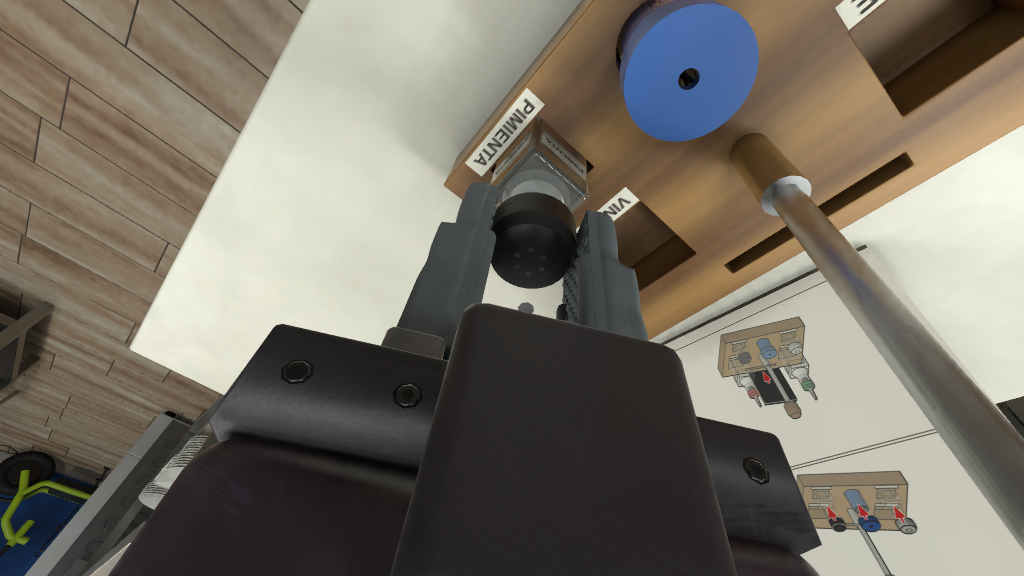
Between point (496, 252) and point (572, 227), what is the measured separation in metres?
0.027

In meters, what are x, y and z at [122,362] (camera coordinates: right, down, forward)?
(-1.873, 0.358, 2.018)

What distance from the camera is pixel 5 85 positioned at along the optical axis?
3.821 feet

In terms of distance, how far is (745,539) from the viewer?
0.065 metres

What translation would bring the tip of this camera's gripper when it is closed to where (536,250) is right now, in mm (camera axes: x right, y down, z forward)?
(0, 9, -17)

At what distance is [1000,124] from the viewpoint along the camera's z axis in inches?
6.42

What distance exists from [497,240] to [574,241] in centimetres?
2.6

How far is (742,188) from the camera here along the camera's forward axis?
7.50 inches

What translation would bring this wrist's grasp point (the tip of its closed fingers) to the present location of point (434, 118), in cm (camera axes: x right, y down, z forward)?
(-4.8, -6.6, 6.2)

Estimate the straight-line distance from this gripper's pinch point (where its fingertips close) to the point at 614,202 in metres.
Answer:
0.064

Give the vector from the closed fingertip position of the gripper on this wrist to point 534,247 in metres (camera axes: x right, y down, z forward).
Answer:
(-0.001, 0.009, -0.018)

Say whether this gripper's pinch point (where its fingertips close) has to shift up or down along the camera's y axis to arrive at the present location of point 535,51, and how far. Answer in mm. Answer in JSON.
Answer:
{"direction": "up", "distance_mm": 87}

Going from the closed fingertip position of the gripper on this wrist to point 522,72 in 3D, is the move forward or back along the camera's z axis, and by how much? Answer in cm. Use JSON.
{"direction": "forward", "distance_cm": 4.3}

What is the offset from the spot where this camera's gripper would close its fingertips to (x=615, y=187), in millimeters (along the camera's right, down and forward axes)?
(40, -25, 40)

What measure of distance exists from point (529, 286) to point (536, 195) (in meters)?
0.032

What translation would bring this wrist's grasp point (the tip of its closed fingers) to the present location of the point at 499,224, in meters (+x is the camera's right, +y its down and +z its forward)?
(-0.012, 0.001, -0.016)

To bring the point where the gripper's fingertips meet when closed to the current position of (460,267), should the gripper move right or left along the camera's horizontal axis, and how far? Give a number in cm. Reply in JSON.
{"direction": "left", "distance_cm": 2.1}

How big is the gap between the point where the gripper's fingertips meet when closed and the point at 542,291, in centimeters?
13.4

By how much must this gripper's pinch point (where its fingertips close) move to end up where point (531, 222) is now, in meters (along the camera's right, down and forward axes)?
(-0.002, 0.001, -0.021)

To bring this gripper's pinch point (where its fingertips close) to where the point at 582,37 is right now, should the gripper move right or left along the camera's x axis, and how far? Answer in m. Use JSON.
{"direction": "right", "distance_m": 0.019}
